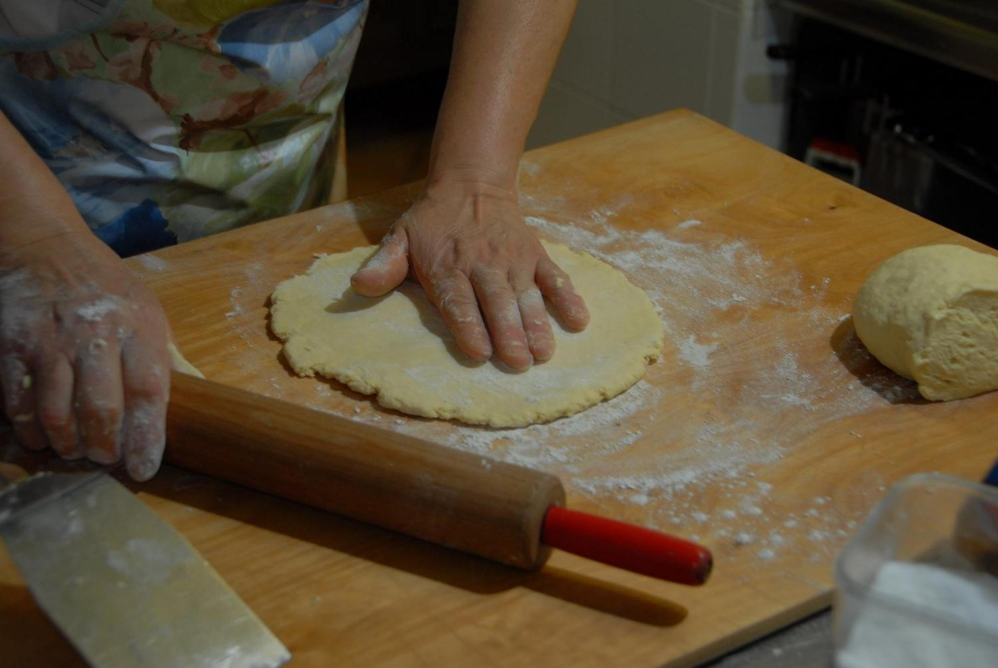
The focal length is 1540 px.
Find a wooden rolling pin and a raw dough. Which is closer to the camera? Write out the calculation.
Wooden rolling pin: pixel (404, 484), depth ≈ 87.1 cm
Raw dough: pixel (435, 360), depth ≈ 102.7 cm
Comparison: 87.1 < 102.7
Closer to the camera: wooden rolling pin
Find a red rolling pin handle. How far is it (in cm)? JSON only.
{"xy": [626, 546], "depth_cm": 82.5}
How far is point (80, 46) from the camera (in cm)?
109.9
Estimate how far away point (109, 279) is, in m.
0.97
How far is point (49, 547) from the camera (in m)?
0.84
